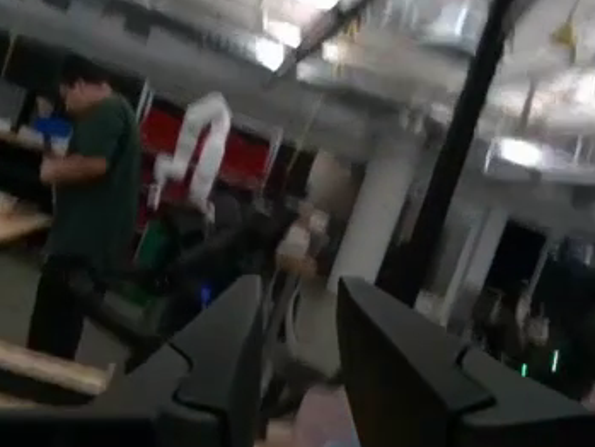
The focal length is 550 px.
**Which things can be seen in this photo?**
In view are a standing person, dark gripper fingers, a white robot arm-like shape, a pale column, a dark pole, wooden surfaces and ceiling lights.

**please estimate depth for pixel (328, 130)**
16.5 ft

**What's nearer the camera in this picture, pixel (167, 367) or pixel (420, 147)?**
pixel (167, 367)

**How far does pixel (7, 75) lie from the point of view of this shot?**
14.0 ft

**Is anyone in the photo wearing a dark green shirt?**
Yes, the person standing on the left is wearing a dark green shirt.

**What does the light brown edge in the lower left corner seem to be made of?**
Wood

**How far back from the lens is the spot at (89, 215)?**
6.2 ft

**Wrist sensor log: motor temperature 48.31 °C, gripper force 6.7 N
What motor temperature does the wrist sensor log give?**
48.31 °C

